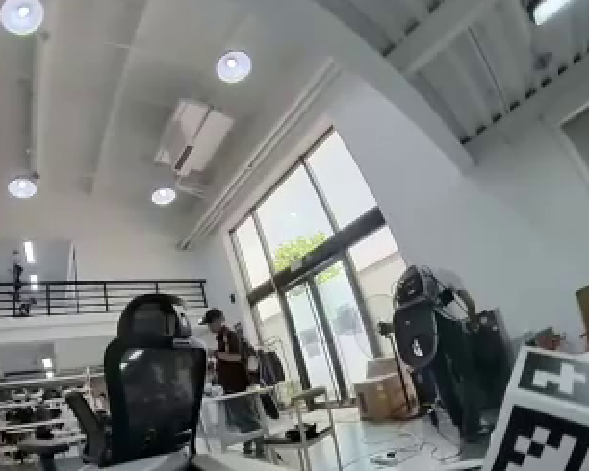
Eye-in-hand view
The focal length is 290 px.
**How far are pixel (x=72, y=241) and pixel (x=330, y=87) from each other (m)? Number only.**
5.96

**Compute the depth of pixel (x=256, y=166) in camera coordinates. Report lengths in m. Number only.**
5.97

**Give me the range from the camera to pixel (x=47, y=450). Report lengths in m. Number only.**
0.47

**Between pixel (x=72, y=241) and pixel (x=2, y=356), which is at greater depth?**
pixel (x=72, y=241)

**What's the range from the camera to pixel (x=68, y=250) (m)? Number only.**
5.25

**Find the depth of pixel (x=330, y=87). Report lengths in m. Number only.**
5.10

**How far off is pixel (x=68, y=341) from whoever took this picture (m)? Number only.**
4.15

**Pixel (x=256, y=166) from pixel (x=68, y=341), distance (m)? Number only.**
5.19

